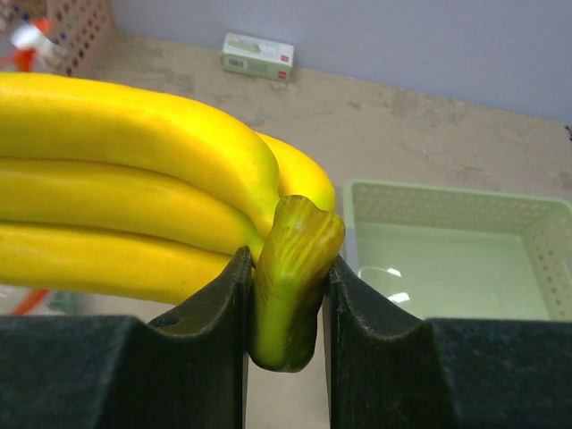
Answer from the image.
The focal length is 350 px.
### How far apart are the spot at (497, 147) and the spot at (256, 35) in real space, point to point? Answer in cm. Reply in plain English.
The spot at (497, 147) and the spot at (256, 35) are 44.3 cm apart.

### How far apart are the spot at (422, 230) and the spot at (455, 46) in real space, point to point? Answer in cm. Reply in plain English.
The spot at (422, 230) and the spot at (455, 46) are 31.5 cm apart.

### How far apart are the spot at (526, 102) and the spot at (524, 83) in real space, point to point? Answer in cm. Reply in plain English.
The spot at (526, 102) and the spot at (524, 83) are 4.4 cm apart.

### Which is nearer to the camera, would you say: the spot at (526, 102) or the spot at (71, 75)? Reply in plain English.
Measured from the camera, the closer of the spot at (526, 102) and the spot at (71, 75) is the spot at (71, 75).

### Estimate how far from the lens the spot at (455, 46) is. Answer in cm. Reply in plain English.
In this image, the depth of the spot at (455, 46) is roughly 55.6 cm.

### From the camera's point of view, how much farther is the spot at (256, 35) than the spot at (422, 230)? Answer in cm. Reply in plain English.
Along the optical axis, the spot at (256, 35) is offset behind the spot at (422, 230) by 10.5 cm.

